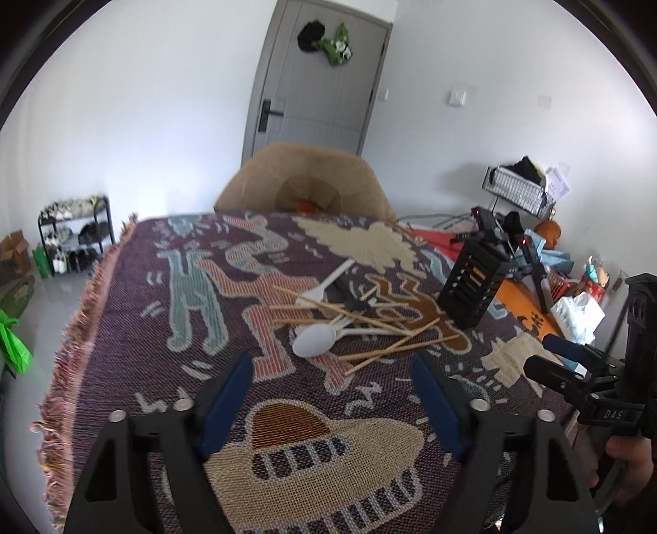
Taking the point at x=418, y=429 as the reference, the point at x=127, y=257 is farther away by 11.2 centimeters.
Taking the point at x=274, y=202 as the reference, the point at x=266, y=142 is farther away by 71.3 centimeters.
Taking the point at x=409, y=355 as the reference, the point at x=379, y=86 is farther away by 113.0 centimeters.
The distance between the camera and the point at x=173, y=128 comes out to 114.6 centimeters.
